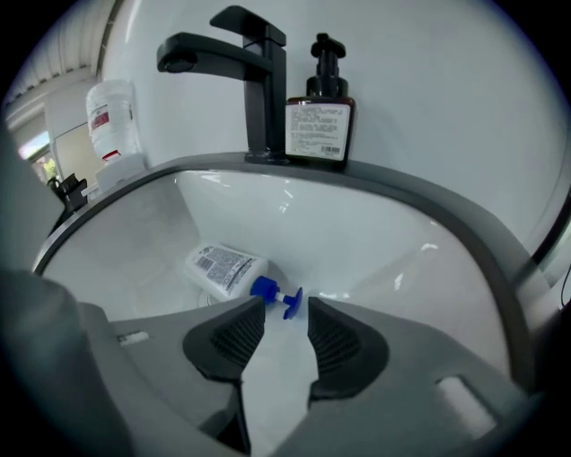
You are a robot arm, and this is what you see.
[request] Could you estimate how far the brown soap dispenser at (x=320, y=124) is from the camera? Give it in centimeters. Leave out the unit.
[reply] 10.4
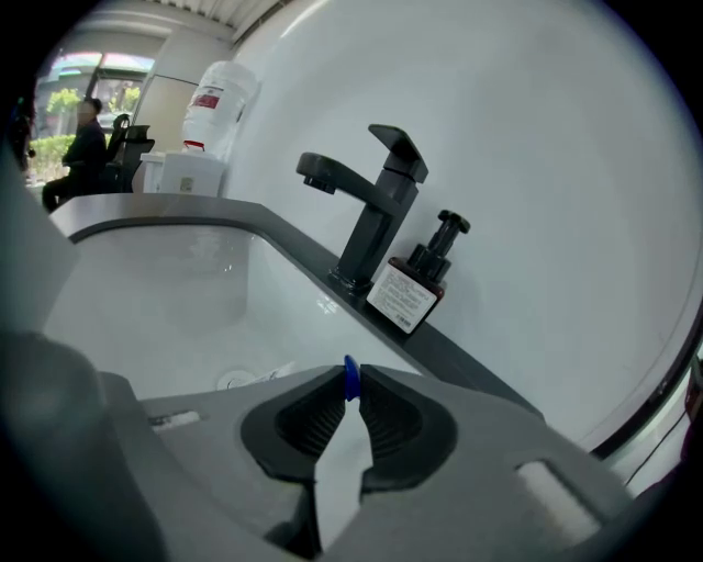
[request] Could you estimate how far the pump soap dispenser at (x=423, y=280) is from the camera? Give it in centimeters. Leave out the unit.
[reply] 15.4
